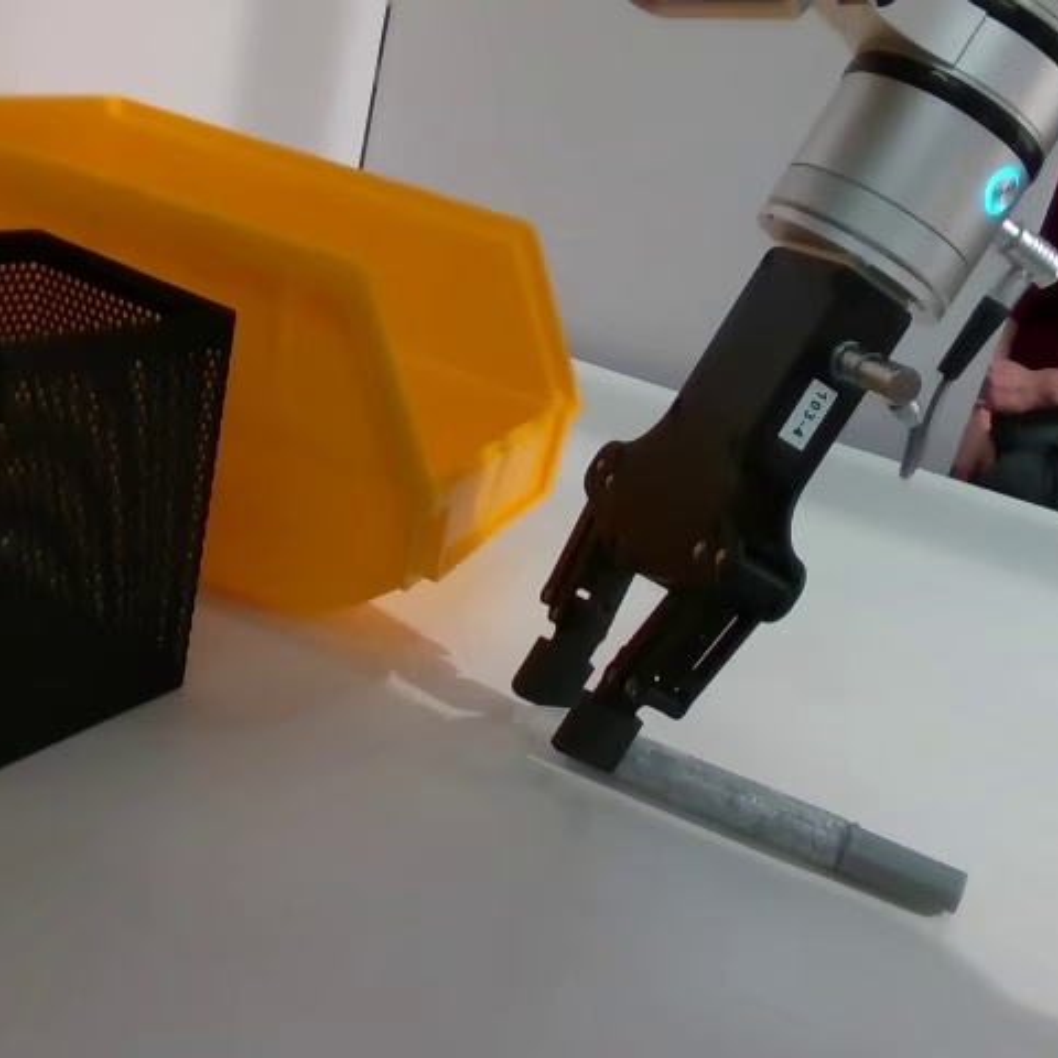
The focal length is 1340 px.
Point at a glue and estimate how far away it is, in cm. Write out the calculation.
Pixel: (783, 810)
Edges: (623, 760), (959, 899)
Size in the image = √((959 − 623)² + (899 − 760)²) = 364 px
True size ≈ 9.6 cm
Distance = focal length × true size / size in the image = 1340 × 9.6 / 364 = 35.3 cm
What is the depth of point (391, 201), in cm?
49.8
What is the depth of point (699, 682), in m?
0.364
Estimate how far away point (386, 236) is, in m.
0.501
